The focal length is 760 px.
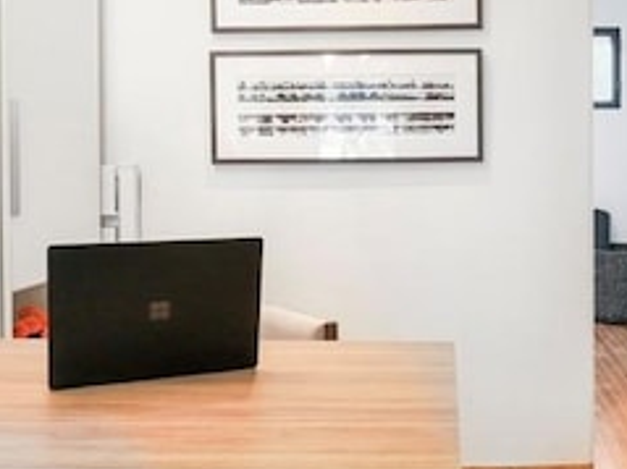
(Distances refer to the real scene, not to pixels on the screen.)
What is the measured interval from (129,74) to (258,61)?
503 mm

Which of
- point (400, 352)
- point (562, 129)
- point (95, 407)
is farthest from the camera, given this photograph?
point (562, 129)

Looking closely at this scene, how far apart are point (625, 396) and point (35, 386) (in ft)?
9.70

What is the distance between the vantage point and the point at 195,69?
304 cm

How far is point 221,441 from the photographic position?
1.21 metres

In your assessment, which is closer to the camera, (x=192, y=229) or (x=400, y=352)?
(x=400, y=352)

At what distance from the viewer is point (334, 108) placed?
2.95 meters

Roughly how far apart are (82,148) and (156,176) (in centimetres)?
30

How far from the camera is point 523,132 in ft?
9.29

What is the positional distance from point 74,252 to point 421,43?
1799 mm

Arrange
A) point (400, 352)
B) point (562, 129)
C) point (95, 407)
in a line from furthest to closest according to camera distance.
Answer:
1. point (562, 129)
2. point (400, 352)
3. point (95, 407)

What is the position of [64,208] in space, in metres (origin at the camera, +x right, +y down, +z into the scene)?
(-0.82, -0.10, 2.80)

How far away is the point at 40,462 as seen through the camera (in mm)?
1182

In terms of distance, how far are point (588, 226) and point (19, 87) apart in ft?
6.66

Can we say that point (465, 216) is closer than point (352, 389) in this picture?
No

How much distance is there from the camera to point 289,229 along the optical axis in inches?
120

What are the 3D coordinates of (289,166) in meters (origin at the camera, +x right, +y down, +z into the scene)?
(-0.08, -0.27, 3.02)

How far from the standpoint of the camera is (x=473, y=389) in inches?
116

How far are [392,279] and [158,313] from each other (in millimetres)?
1579

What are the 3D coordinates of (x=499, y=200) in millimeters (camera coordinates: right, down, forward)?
(733, -133, 2882)

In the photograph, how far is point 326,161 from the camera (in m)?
2.99

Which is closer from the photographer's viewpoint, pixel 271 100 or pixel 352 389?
pixel 352 389

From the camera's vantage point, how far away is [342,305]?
119 inches
